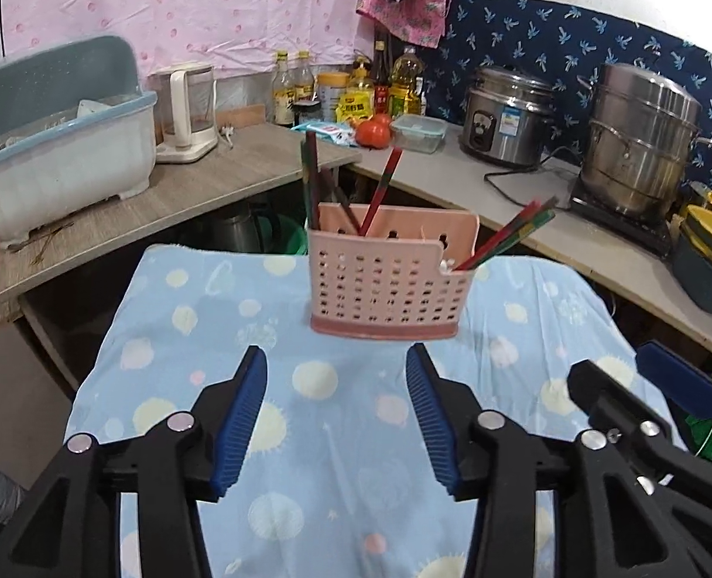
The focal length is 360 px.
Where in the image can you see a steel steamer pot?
(640,141)

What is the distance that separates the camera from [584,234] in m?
0.643

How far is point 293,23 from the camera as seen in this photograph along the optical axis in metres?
0.874

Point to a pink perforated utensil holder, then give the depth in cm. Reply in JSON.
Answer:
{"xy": [388, 282], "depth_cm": 38.4}

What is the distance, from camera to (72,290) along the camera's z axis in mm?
717

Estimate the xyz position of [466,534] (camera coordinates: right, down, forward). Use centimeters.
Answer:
(10.1, 22.2, 25.7)

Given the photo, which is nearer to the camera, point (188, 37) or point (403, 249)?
point (403, 249)

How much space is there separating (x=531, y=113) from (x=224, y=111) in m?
0.846

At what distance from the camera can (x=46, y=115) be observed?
1.610 ft

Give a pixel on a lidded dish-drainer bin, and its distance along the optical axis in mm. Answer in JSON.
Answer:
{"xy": [60, 159], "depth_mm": 408}

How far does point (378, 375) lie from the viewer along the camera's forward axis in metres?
0.396

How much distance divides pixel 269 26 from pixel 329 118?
1.147 feet

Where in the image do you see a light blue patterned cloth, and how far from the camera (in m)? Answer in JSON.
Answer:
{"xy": [335, 463], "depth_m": 0.313}

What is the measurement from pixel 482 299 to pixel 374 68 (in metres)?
0.936

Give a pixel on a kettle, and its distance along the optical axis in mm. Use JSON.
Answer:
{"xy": [186, 112], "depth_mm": 646}

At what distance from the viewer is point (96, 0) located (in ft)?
1.404

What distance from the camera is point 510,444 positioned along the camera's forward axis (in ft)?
0.229

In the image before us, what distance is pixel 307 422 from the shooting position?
346 millimetres

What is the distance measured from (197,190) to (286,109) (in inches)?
20.32

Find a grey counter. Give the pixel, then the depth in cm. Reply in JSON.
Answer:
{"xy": [195, 194], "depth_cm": 59.4}

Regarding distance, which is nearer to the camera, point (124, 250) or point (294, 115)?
point (124, 250)

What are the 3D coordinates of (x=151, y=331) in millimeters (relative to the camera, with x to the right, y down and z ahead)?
(-259, 59, 404)

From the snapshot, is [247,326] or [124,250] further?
[124,250]
